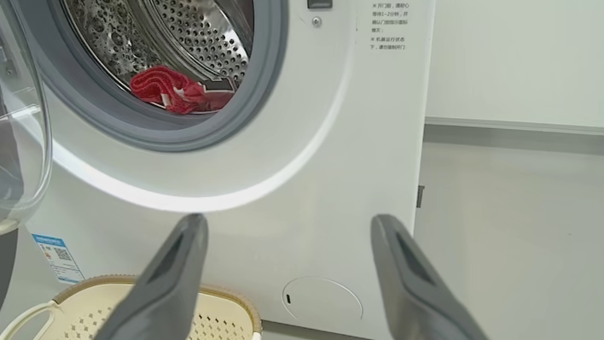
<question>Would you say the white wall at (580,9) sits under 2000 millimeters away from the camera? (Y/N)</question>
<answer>Y</answer>
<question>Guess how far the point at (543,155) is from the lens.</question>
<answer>approx. 943 millimeters</answer>
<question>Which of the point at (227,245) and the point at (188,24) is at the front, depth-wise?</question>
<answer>the point at (227,245)</answer>
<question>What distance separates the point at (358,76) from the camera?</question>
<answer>approx. 355 millimeters</answer>
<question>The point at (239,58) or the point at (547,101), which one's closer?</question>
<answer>the point at (239,58)</answer>
